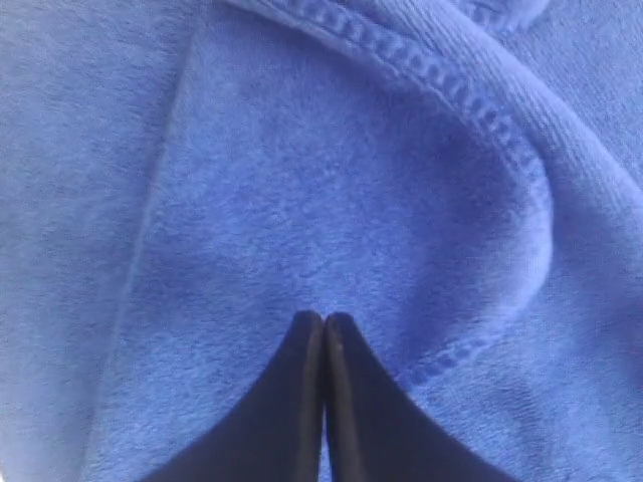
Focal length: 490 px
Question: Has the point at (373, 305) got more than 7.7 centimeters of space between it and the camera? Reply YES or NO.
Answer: YES.

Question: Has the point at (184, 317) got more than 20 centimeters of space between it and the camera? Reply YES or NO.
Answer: NO.

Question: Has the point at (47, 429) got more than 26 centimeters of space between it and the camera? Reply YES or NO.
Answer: NO.

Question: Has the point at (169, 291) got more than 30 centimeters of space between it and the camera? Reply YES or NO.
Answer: NO.

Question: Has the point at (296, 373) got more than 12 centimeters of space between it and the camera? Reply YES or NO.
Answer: NO.

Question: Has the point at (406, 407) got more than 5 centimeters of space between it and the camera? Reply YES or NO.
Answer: YES.

